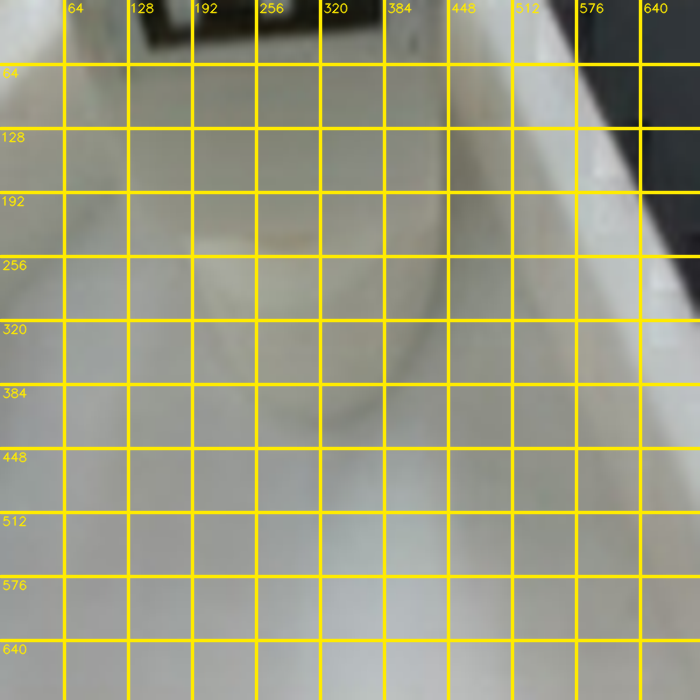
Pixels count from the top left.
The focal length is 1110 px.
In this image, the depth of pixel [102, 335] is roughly 15.1 cm.
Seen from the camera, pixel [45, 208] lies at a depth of 15.0 cm.
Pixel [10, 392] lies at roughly 15.1 cm from the camera.
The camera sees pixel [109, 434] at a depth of 14.8 cm.
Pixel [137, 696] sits 14.1 cm from the camera.
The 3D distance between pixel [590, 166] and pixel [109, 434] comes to 6.7 cm.
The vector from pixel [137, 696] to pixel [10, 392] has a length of 3.1 cm.
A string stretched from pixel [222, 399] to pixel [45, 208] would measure 2.9 cm.
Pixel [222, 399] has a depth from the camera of 14.7 cm.
